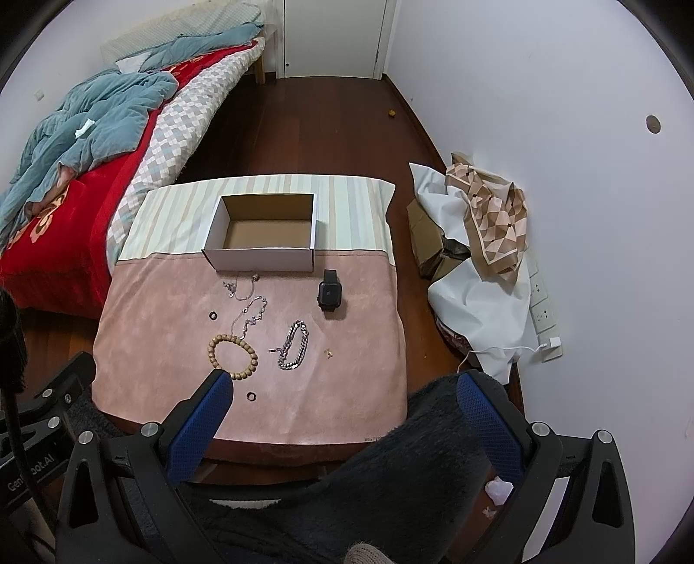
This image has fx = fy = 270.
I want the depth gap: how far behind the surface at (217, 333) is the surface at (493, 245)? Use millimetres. My estimate is 321 millimeters.
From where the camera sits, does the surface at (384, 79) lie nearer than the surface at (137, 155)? no
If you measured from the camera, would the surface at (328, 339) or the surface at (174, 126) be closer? The surface at (328, 339) is in front.
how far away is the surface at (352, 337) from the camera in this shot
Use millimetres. 405 millimeters from the camera.
